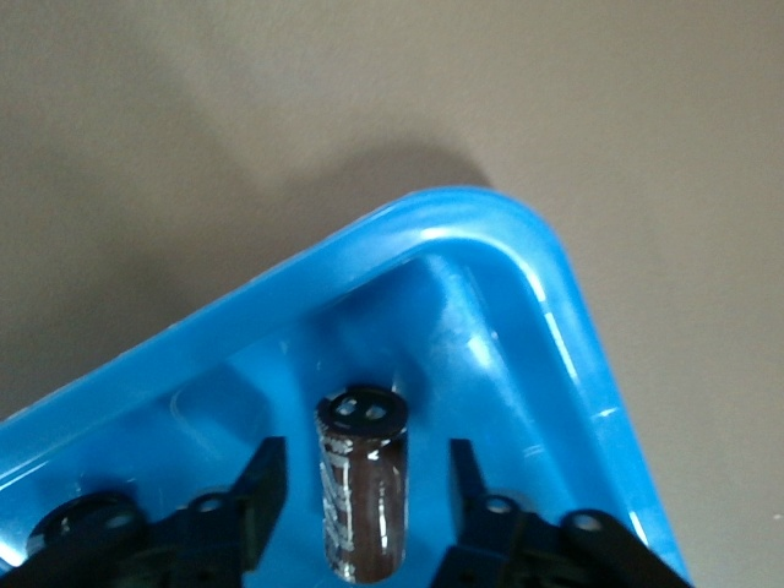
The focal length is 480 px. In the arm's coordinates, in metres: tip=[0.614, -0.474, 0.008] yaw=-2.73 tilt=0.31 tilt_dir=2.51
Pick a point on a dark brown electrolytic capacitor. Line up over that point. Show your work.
Dark brown electrolytic capacitor: at (360, 490)
Spot straight below the gripper: (366, 478)
Gap right in the image ≈ -0.003 m
Gap up in the image ≈ 0.008 m (measured in the arm's xy plane; from this camera angle, the point appears below the landing spot)
Image right, in the arm's axes = (cos(yaw), sin(yaw)) = (cos(-2.73), sin(-2.73)) = (-0.916, -0.400)
Image up, in the arm's axes = (-sin(yaw), cos(yaw)) = (0.400, -0.916)
Move = gap right * image right + gap up * image up = -0.003 * (-0.916, -0.400) + 0.008 * (0.400, -0.916) = (0.006, -0.006) m
Target = tip + move = (0.614, -0.474) + (0.006, -0.006) = (0.620, -0.480) m
Length of the move = sqrt(0.006^2 + (-0.006)^2) = 0.008 m
Lined up before the move (within 0.02 m)? 0.008 < 0.02, so yes
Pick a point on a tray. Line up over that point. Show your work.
Tray: at (406, 233)
Spot straight below the gripper: (366, 478)
Gap right in the image ≈ 0.011 m
Gap up in the image ≈ 0.090 m
Image right, in the arm's axes = (cos(yaw), sin(yaw)) = (cos(-2.73), sin(-2.73)) = (-0.916, -0.400)
Image up, in the arm's axes = (-sin(yaw), cos(yaw)) = (0.400, -0.916)
Move = gap right * image right + gap up * image up = 0.011 * (-0.916, -0.400) + 0.090 * (0.400, -0.916) = (0.026, -0.087) m
Target = tip + move = (0.614, -0.474) + (0.026, -0.087) = (0.640, -0.561) m
Length of the move = sqrt(0.026^2 + (-0.087)^2) = 0.091 m
Lined up before the move (within 0.02 m)? 0.091 >= 0.02, so no
